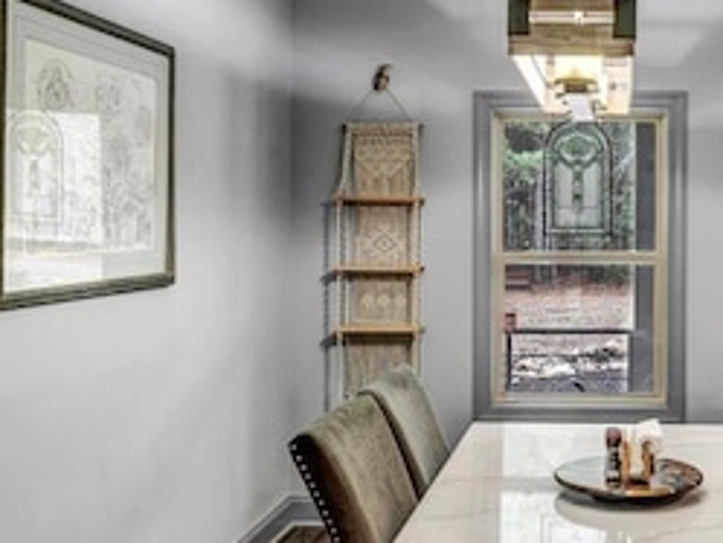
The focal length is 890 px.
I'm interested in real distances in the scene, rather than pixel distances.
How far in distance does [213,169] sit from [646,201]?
197 cm

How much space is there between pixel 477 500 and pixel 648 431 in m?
0.47

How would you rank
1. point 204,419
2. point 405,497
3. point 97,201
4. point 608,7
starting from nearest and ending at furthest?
1. point 608,7
2. point 405,497
3. point 97,201
4. point 204,419

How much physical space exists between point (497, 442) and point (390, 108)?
2057 mm

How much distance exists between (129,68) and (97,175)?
38 centimetres

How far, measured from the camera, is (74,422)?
106 inches

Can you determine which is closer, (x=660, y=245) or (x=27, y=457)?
(x=27, y=457)

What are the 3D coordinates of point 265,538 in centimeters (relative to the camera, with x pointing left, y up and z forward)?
(37, -117, 413)

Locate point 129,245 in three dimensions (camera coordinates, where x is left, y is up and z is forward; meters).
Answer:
(0.67, 0.08, 2.96)

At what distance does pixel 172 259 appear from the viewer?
325cm

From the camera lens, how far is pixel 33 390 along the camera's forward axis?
2.51 metres

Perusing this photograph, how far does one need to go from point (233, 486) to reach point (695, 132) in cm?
255

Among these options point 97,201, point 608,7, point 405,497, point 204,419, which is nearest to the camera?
point 608,7

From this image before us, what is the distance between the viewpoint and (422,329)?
4.23 metres

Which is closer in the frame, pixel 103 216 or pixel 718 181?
pixel 103 216

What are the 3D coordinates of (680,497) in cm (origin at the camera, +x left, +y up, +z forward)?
(-78, -56, 206)

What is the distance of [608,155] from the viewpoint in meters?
4.14

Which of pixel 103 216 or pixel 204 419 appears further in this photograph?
pixel 204 419

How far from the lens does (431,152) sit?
4.23m

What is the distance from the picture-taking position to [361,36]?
4308 millimetres

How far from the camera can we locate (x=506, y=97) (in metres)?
4.12

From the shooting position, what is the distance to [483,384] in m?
4.23

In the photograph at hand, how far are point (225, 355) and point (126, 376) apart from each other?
774 millimetres
